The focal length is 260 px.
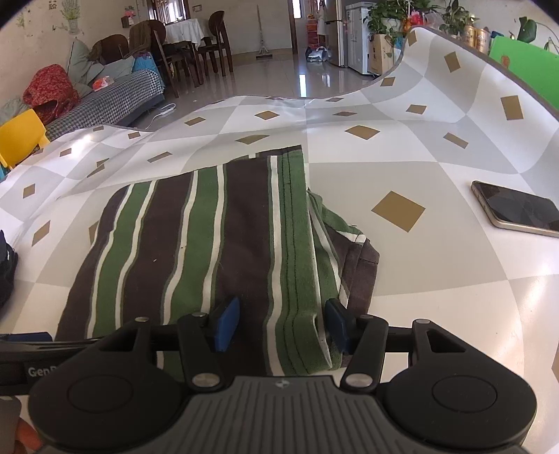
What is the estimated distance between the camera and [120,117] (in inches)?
50.15

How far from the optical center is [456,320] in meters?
0.154

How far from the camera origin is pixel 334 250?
188mm

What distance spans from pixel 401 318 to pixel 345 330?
0.094m

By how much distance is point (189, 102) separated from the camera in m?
1.786

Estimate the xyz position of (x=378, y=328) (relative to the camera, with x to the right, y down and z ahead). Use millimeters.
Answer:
(34, 30, 84)

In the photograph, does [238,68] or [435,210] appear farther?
[238,68]

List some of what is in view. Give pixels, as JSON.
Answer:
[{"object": "smartphone", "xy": [517, 210]}]

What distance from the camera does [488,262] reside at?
0.179 metres

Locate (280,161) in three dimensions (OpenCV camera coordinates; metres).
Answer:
(-0.001, -0.069, 0.214)

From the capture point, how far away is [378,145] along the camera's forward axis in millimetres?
333

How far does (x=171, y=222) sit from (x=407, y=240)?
0.207m

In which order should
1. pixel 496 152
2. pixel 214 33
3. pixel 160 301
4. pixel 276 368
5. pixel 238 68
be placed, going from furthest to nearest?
pixel 238 68, pixel 214 33, pixel 496 152, pixel 160 301, pixel 276 368

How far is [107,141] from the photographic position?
2.251 ft

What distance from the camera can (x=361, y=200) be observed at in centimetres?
25.4

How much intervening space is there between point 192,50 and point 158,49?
46.6 centimetres

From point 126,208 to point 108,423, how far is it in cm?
23.3

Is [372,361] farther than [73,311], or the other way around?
[73,311]
